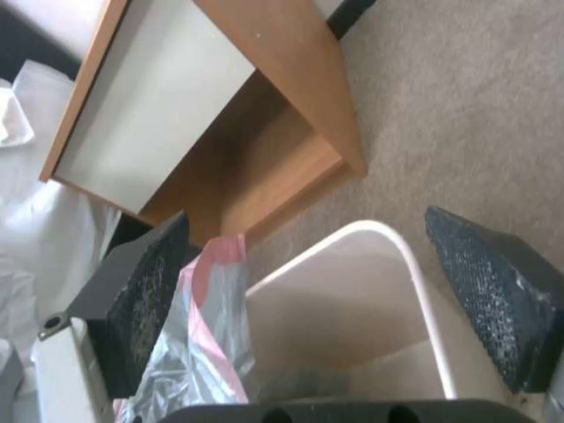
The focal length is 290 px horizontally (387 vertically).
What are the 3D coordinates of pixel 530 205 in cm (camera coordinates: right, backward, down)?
(32.7, -37.1, -0.6)

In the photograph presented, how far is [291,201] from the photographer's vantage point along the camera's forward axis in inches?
24.33

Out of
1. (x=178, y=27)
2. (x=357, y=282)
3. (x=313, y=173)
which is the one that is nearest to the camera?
(x=357, y=282)

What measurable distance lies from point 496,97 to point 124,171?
61.6 centimetres

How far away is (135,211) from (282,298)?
17.18 inches

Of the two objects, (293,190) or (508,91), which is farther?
(293,190)

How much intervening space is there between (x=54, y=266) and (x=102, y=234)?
94mm

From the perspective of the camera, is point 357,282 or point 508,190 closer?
point 357,282

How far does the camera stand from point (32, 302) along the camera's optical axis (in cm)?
45.0

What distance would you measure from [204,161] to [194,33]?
459 mm

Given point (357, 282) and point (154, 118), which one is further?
point (154, 118)

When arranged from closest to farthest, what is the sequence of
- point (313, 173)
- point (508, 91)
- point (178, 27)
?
point (178, 27), point (508, 91), point (313, 173)

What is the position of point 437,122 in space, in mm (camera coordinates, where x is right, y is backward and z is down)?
(266, -485, -115)

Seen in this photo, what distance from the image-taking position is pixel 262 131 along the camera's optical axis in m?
0.75

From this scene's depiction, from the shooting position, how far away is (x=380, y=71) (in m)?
0.60

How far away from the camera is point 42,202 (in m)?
0.54

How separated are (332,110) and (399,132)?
5.16 inches

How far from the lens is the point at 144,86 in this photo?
395 mm

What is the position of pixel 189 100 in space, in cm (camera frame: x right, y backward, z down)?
(-13.6, -41.7, -12.3)

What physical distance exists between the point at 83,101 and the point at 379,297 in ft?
1.44

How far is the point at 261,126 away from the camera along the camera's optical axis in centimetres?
76.0

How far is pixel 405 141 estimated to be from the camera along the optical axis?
519 mm

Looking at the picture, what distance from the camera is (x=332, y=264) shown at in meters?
0.25
